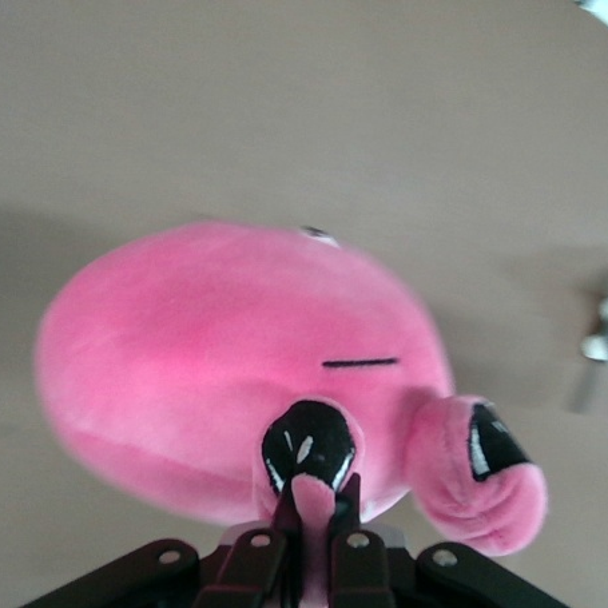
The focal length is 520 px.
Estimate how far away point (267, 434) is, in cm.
14.9
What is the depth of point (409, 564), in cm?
11.6
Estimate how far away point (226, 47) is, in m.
0.518
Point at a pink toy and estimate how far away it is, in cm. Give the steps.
Position in the image: (223, 364)
Endpoints: (94, 262), (486, 554)
Size in pixels = √((486 − 94)² + (554 − 262)²) = 489 px
Actual size ≈ 17.0 cm
Distance = focal length × actual size ÷ size in pixels = 520 × 17.0 ÷ 489 = 18.1 cm
